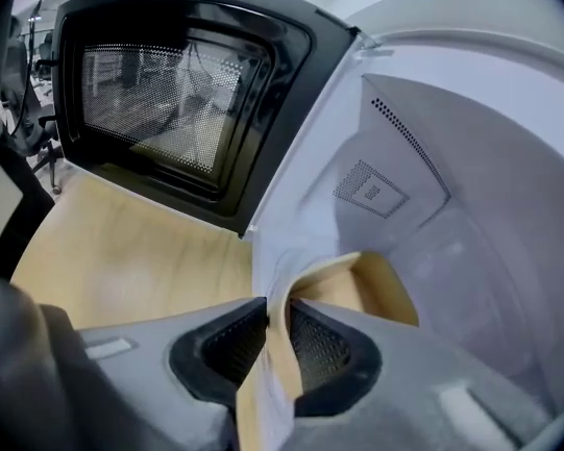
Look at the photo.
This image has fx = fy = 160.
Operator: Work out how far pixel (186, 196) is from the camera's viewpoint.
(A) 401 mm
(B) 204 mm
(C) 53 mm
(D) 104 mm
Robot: (B) 204 mm
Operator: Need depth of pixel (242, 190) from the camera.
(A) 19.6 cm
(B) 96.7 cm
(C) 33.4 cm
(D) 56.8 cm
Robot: (A) 19.6 cm
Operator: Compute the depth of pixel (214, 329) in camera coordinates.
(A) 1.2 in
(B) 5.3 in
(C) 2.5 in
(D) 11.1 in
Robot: (C) 2.5 in
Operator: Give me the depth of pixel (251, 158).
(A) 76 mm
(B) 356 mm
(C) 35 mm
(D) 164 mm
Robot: (D) 164 mm
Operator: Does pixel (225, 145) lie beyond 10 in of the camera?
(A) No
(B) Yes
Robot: (A) No
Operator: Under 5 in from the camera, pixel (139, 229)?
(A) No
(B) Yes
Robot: (A) No
